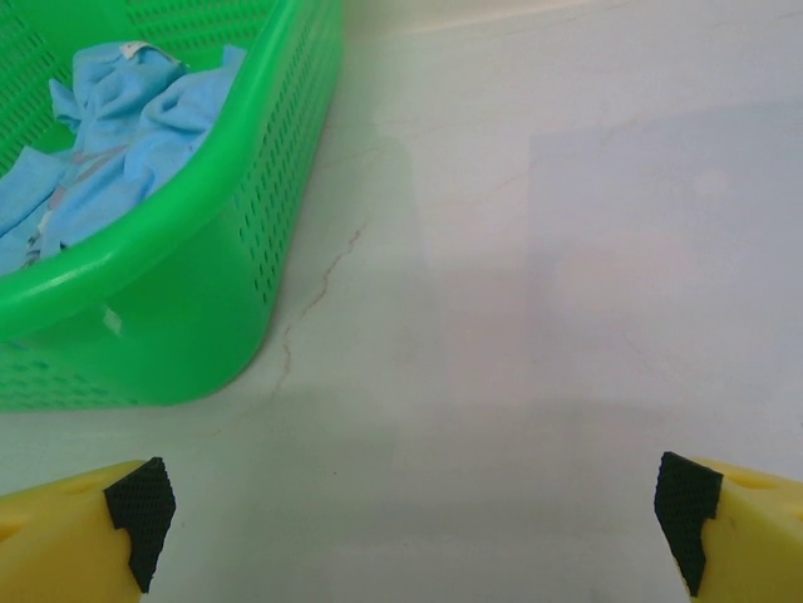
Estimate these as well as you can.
- the green perforated plastic basket at 240,251 left/right of gripper: Left.
- range to the green perforated plastic basket at 240,251: 6 inches.
- TCP vertical move in camera frame for the green perforated plastic basket at 240,251: Up.
